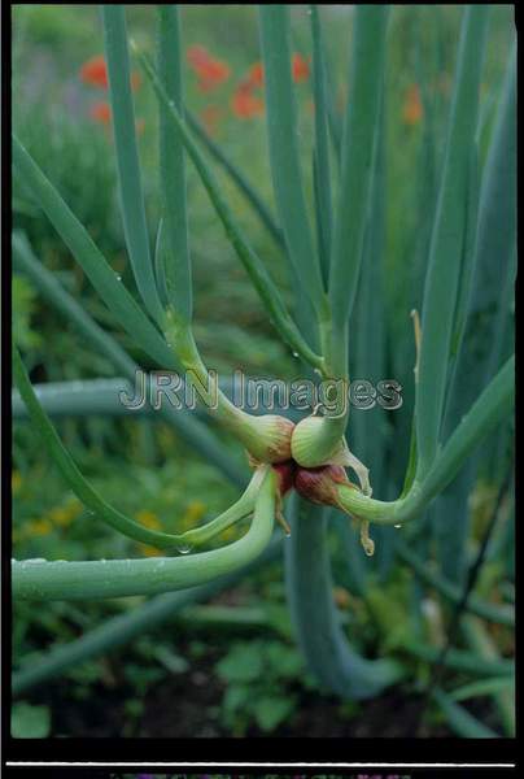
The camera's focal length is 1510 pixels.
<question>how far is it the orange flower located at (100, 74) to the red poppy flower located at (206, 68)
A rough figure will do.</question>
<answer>approximately 0.4 meters</answer>
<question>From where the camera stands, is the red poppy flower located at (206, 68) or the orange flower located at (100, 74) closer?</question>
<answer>the orange flower</answer>
